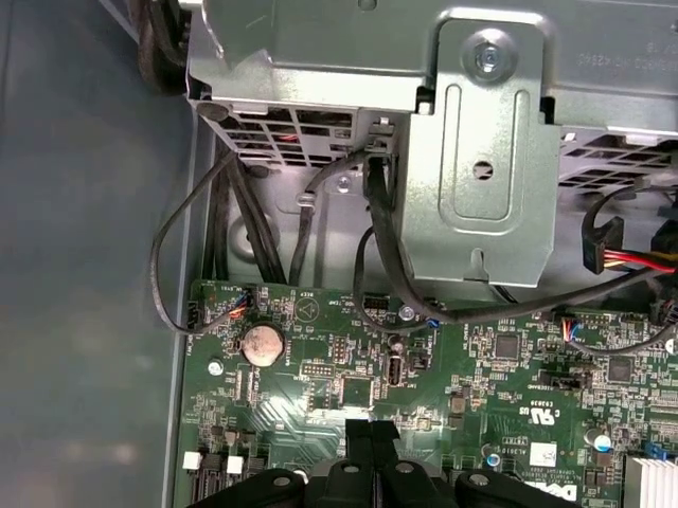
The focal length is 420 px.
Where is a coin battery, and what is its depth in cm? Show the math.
Location: (261, 341)
Endpoints: (241, 346), (284, 346)
Apparent span = 284 - 241 = 43 px
Physical span ≈ 2.2 cm
Distance from the camera = focal length * physical span / apparent span = 420 * 2.2 / 43 = 21.5 cm
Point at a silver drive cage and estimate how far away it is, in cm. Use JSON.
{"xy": [477, 139], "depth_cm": 13.2}
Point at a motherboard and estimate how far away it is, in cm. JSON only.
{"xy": [317, 370], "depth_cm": 21.2}
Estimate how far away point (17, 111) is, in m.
0.097
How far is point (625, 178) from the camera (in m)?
0.192
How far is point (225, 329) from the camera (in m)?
0.213
